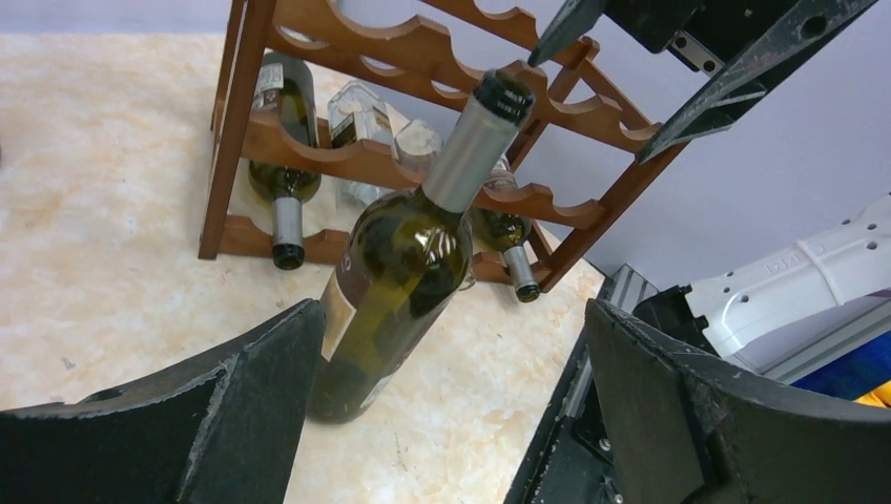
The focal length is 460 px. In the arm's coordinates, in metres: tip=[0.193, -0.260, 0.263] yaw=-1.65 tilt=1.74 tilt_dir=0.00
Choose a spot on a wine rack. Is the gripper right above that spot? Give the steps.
Wine rack: pixel (410, 46)
Going straight down, the gripper lands: below the picture
Gap right in the picture ≈ -0.036 m
Gap up in the picture ≈ 0.242 m
Picture right, in the arm's axes = (cos(yaw), sin(yaw)) = (cos(-1.65), sin(-1.65)) = (-0.079, -0.997)
Picture up, in the arm's axes = (-sin(yaw), cos(yaw)) = (0.997, -0.079)
Move = gap right × picture right + gap up × picture up = -0.036 × (-0.079, -0.997) + 0.242 × (0.997, -0.079) = (0.244, 0.017) m
Target = tip + move = (0.193, -0.260) + (0.244, 0.017) = (0.437, -0.243) m
Distance to move = √(0.244² + 0.017²) = 0.245 m
Lined up (within 0.02 m)? 0.245 ≥ 0.02, so no
